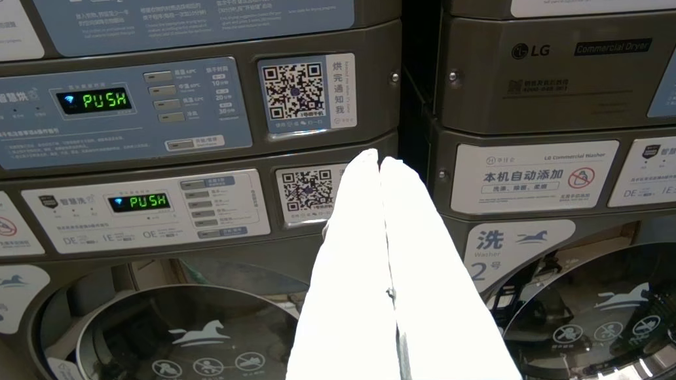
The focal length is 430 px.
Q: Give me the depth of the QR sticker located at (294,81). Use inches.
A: 17.8 inches.
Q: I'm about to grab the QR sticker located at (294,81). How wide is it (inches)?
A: 2.4 inches.
